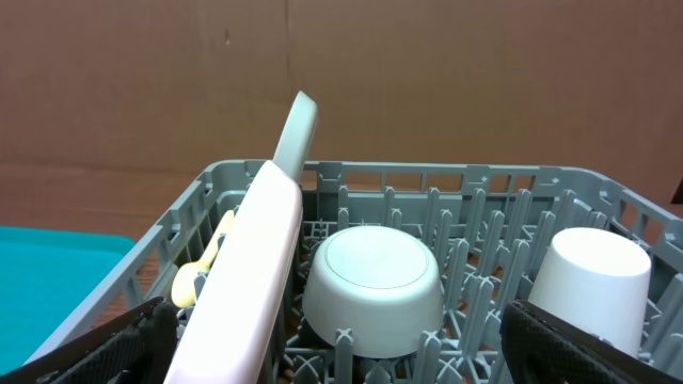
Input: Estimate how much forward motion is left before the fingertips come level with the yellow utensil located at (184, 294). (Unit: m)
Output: 0.168m along the approach axis.
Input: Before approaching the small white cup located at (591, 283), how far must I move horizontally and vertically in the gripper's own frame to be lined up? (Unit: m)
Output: The gripper should go 0.166m right and 0.078m down.
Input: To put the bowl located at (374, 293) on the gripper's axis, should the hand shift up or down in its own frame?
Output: Move down.
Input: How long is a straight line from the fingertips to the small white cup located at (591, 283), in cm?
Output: roughly 21.4cm
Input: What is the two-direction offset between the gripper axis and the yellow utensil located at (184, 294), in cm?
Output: Shift 13.8cm left and 14.1cm down.
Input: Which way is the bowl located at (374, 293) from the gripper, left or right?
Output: Right, I think.
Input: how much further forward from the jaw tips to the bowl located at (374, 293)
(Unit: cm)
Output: About 11.5cm, forward only.
